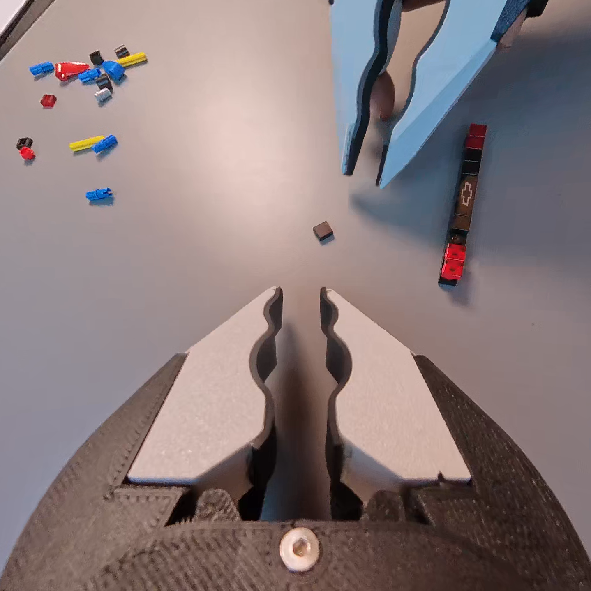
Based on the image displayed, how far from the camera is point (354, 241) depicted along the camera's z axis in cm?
17.2

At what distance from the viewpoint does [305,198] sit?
0.613 feet

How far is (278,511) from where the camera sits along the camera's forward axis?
0.127 m

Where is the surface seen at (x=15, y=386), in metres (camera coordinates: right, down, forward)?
(-0.141, 0.047, 0.167)

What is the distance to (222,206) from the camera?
19.3 centimetres

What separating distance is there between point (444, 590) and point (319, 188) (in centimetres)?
17.6

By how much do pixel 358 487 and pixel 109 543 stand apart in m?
0.047

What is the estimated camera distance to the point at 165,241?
0.189 m

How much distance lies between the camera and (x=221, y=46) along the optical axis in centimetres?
24.8

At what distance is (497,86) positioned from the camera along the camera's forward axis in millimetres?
197

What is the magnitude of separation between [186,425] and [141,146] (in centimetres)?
20.6

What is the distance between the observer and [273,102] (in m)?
0.219

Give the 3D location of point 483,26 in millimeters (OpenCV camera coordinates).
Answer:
(68, -95, 126)

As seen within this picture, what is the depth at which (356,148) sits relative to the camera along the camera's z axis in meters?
0.166

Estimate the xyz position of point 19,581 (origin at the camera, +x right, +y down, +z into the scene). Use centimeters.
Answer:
(-4.1, 4.3, 4.7)

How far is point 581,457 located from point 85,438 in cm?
20.9

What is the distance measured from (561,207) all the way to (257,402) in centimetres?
17.5
